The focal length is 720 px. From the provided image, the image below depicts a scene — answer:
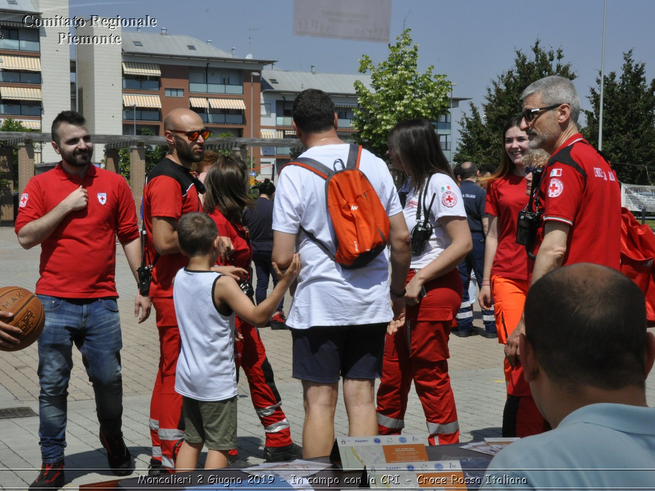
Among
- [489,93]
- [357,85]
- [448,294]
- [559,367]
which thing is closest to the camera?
[559,367]

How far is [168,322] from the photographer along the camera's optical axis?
14.7 feet

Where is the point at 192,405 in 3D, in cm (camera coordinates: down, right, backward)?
(90, -75, -404)

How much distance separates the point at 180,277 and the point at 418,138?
1.73 meters

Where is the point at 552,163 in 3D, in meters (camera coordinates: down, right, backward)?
(-0.40, 1.11, -3.53)

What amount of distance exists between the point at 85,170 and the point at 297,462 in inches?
114

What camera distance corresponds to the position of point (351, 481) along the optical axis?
241 centimetres

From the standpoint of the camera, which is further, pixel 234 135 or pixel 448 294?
pixel 234 135

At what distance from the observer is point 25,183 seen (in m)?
39.4

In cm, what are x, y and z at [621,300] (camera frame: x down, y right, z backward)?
(11, 61, -149)

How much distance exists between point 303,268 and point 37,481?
7.00 feet

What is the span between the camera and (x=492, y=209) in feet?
16.4

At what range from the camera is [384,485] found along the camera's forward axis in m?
2.33

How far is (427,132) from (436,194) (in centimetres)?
41

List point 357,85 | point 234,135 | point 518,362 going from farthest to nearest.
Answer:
point 234,135 → point 357,85 → point 518,362

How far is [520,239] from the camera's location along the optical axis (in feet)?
12.3

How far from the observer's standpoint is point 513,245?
4628 millimetres

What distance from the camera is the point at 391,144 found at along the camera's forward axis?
15.3 ft

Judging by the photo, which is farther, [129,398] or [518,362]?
[129,398]

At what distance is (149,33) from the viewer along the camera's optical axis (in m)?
3.29

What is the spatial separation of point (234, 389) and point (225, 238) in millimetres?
1037

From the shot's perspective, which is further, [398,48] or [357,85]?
[357,85]

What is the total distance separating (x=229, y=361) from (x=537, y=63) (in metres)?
23.0
